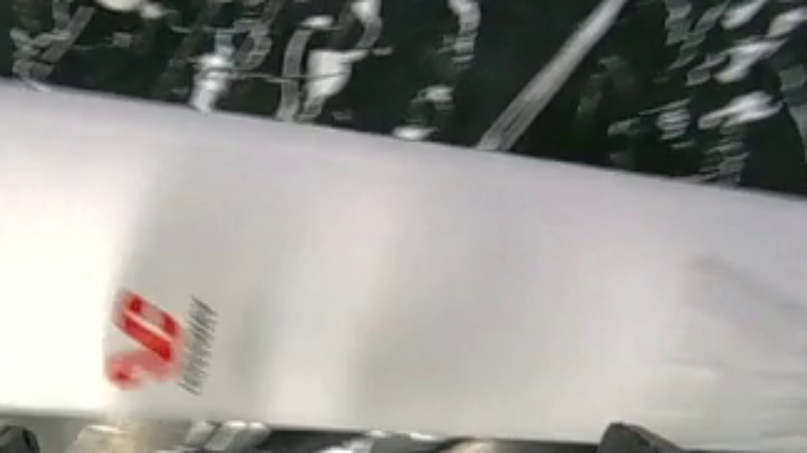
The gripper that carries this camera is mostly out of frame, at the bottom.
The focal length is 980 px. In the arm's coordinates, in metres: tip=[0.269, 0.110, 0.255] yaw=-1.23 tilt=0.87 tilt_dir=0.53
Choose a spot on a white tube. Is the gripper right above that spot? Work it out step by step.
White tube: pixel (352, 280)
Spot straight below the gripper: (379, 408)
Error right in the picture ≈ -0.004 m
Error up in the picture ≈ 0.026 m
Picture right, in the arm's axes = (cos(yaw), sin(yaw)) = (cos(-1.23), sin(-1.23)) = (0.334, -0.942)
Picture up, in the arm's axes = (-sin(yaw), cos(yaw)) = (0.942, 0.334)
Move = error right * picture right + error up * picture up = -0.004 * (0.334, -0.942) + 0.026 * (0.942, 0.334) = (0.023, 0.012) m
Target = tip + move = (0.269, 0.110) + (0.023, 0.012) = (0.292, 0.122) m
Distance to move = sqrt(0.023^2 + 0.012^2) = 0.026 m
Lined up (within 0.02 m)? 0.026 >= 0.02, so no
